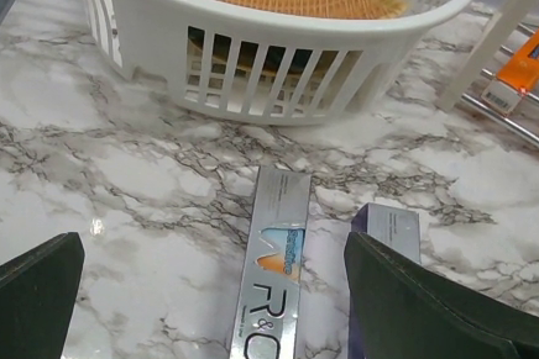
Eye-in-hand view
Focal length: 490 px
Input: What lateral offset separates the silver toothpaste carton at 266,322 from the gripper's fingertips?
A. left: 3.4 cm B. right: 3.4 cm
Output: B
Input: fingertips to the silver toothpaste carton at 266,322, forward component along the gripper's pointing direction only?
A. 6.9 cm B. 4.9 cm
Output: A
